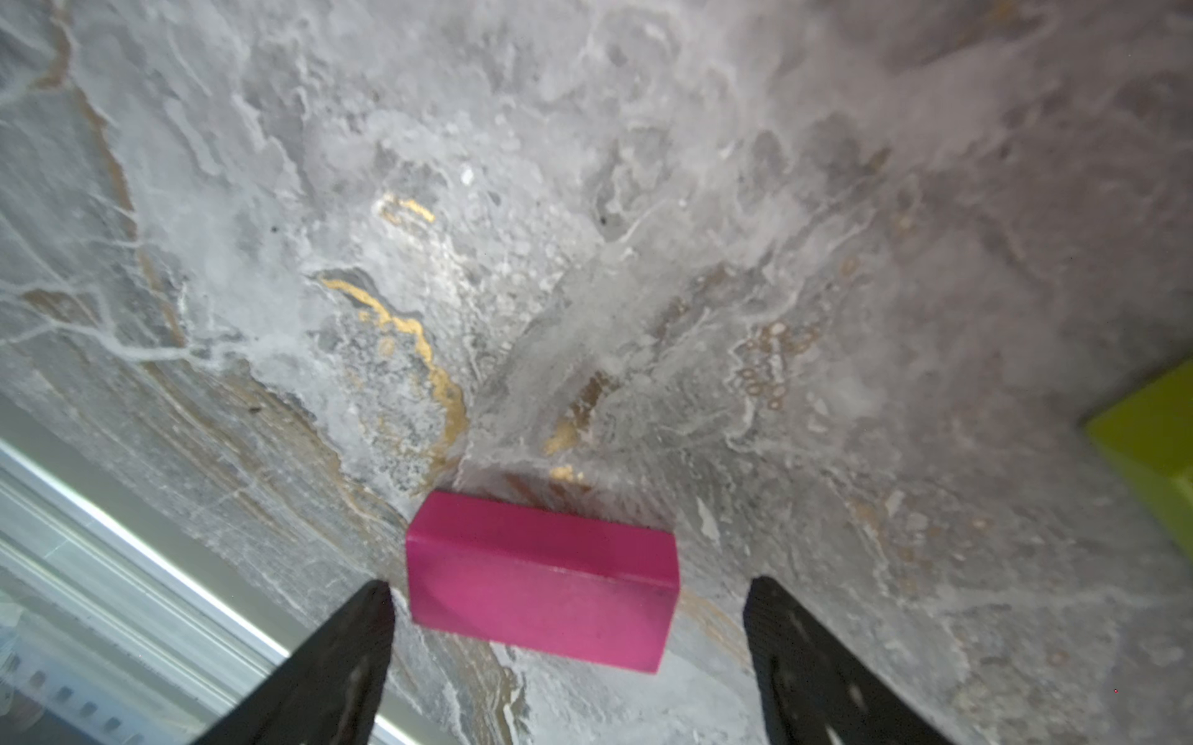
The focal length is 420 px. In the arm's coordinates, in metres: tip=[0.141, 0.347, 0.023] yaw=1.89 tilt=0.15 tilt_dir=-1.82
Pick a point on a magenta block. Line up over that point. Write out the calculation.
Magenta block: pixel (540, 580)
Spot straight below the gripper: (575, 605)
Gap right in the picture ≈ -0.007 m
Gap up in the picture ≈ 0.010 m
Picture right, in the arm's axes = (cos(yaw), sin(yaw)) = (cos(1.89), sin(1.89)) = (-0.314, 0.949)
Picture up, in the arm's axes = (-sin(yaw), cos(yaw)) = (-0.949, -0.314)
Move = gap right × picture right + gap up × picture up = -0.007 × (-0.314, 0.949) + 0.010 × (-0.949, -0.314) = (-0.007, -0.010) m
Target = tip + move = (0.141, 0.347) + (-0.007, -0.010) = (0.134, 0.337) m
Length of the move = √((-0.007)² + (-0.010)²) = 0.012 m
Lined up before moving (within 0.02 m)? 0.012 < 0.02, so yes
